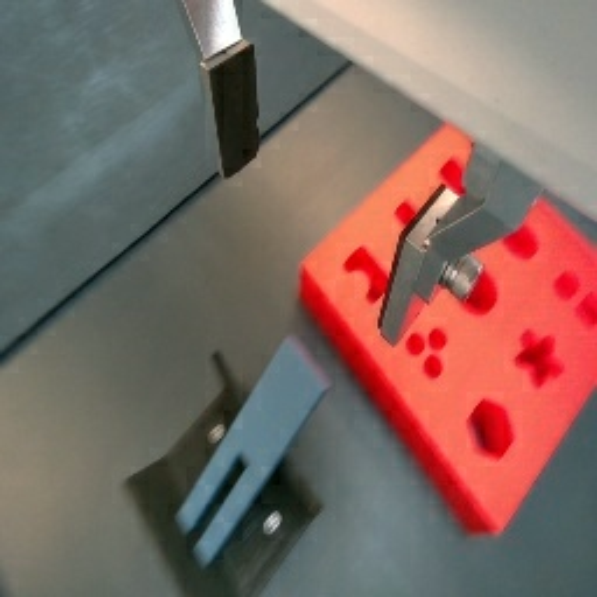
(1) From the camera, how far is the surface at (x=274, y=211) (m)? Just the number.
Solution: 0.425
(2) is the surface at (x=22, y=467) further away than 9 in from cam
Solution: Yes.
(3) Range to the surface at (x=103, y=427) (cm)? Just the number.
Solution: 33.9
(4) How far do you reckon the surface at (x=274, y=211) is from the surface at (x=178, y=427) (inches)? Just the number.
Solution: 8.1
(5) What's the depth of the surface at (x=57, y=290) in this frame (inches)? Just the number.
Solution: 14.7
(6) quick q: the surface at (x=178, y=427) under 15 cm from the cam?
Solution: No.
